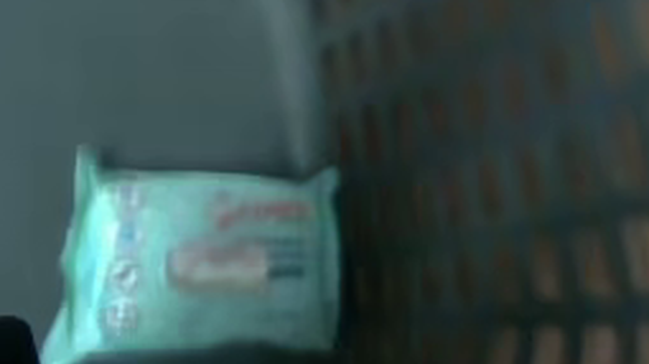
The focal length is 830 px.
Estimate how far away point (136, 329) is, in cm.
31.9
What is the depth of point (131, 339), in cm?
31.8
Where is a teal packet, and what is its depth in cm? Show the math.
Location: (199, 255)
Opposite edges: (62, 260), (336, 283)
Size in pixels = √((336 − 62)² + (283 − 260)²) = 275 px
Actual size ≈ 11.4 cm
Depth = focal length × actual size ÷ size in pixels = 830 × 11.4 ÷ 275 = 34.4 cm
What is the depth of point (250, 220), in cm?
35.2
